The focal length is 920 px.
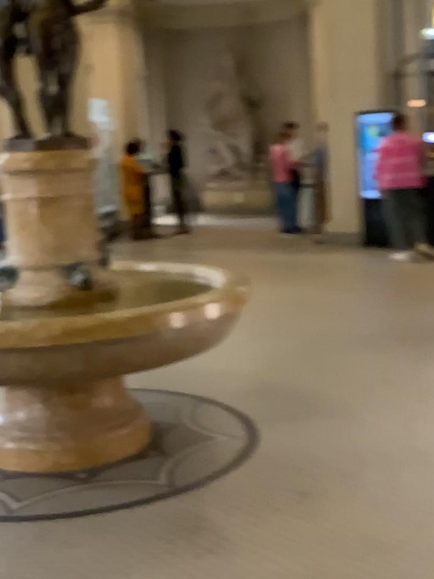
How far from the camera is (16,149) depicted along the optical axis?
4354 millimetres

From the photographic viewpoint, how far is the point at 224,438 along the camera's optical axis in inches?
180

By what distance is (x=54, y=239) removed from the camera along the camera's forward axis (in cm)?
441

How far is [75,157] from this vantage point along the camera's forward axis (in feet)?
14.5

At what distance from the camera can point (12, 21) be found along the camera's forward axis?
14.1 ft

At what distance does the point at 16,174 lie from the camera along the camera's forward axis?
14.3ft

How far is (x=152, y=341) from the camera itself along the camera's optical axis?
3865mm

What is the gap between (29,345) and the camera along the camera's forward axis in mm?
3684

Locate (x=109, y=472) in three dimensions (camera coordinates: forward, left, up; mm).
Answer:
(4209, 485, -826)

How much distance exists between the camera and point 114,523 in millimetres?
3684
